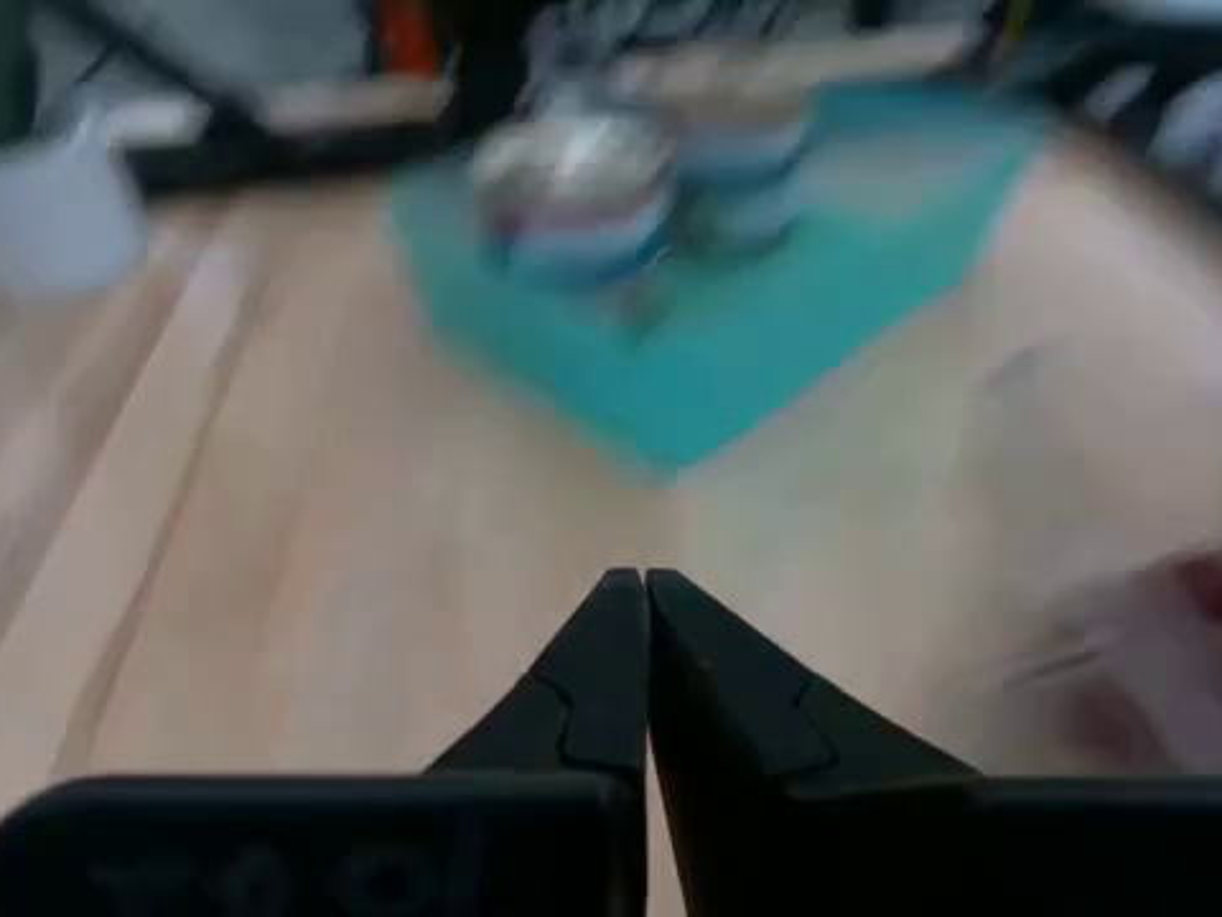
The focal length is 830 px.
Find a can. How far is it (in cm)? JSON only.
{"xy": [574, 166], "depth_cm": 34.8}
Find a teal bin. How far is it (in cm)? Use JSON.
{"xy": [665, 383], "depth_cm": 30.5}
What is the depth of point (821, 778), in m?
0.056
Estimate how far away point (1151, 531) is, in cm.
28.3
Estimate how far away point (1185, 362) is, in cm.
34.7
